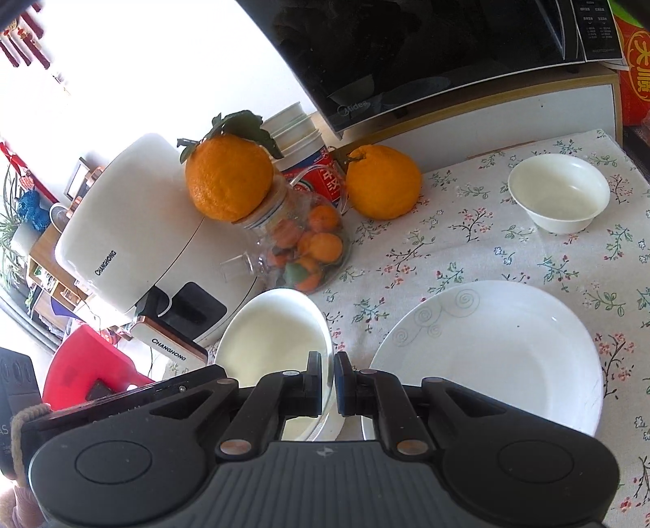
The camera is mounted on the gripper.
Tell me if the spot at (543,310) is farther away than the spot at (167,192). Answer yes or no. No.
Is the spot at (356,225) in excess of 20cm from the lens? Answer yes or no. Yes.
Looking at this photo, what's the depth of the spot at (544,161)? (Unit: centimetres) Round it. 25cm.
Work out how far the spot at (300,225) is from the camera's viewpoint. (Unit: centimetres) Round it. 35cm.
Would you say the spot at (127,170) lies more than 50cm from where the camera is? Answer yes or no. No.
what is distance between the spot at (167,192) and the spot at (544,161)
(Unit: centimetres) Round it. 45cm.
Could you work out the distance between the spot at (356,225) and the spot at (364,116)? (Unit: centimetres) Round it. 15cm.
